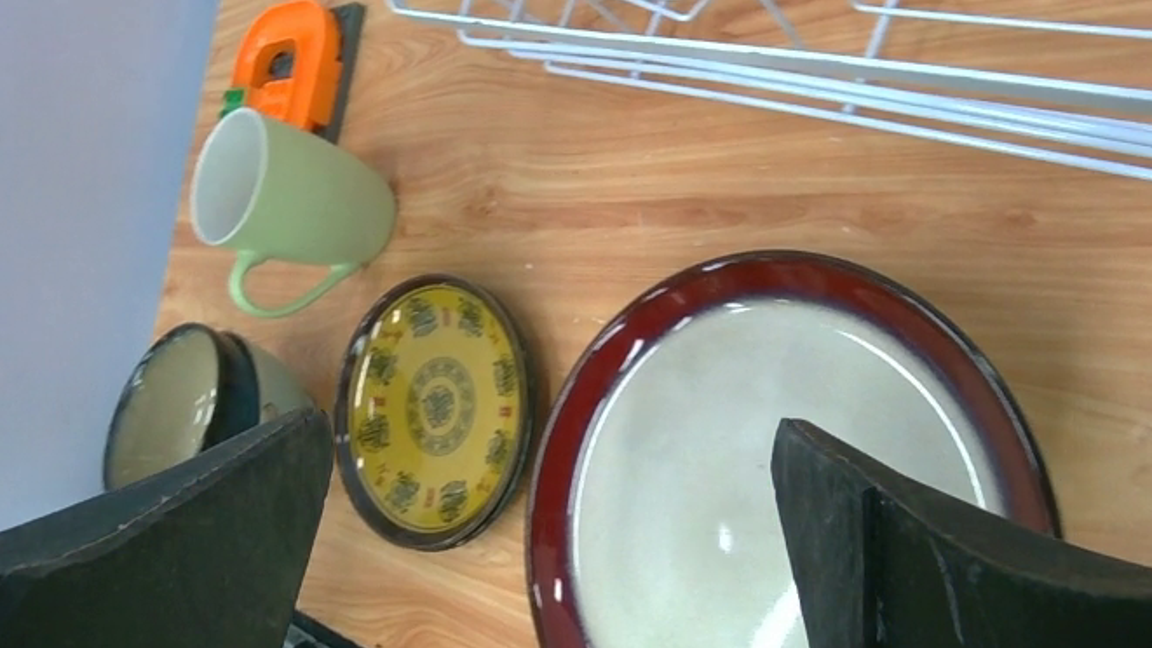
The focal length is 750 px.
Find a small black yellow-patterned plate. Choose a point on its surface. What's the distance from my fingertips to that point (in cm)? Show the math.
Where the fingertips would meet: at (548, 428), depth ≈ 14.9 cm
Small black yellow-patterned plate: at (434, 403), depth ≈ 42.6 cm
Forward = object depth - fingertip depth = 42.6 - 14.9 = 27.7 cm
Right of the fingertips ≈ -7.6 cm
Down from the fingertips ≈ 2.0 cm
Distance = sqrt(forward^2 + right^2 + down^2) = sqrt(27.7^2 + (-7.6)^2 + 2.0^2) = 28.8 cm
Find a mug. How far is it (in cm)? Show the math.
Pixel: (290, 201)
Opposite edges: (219, 245), (347, 151)
Size in pixels = sqrt((347 - 219)^2 + (245 - 151)^2) = 159 px
Real size ≈ 9.3 cm
Depth = focal length * real size / size in pixels = 750 * 9.3 / 159 = 43.9 cm
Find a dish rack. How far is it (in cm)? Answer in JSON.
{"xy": [722, 11], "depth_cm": 36.1}
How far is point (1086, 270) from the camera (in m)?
0.254
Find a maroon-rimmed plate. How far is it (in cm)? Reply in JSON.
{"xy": [778, 333], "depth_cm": 27.1}
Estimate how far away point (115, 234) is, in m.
0.687
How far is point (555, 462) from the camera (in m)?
0.327
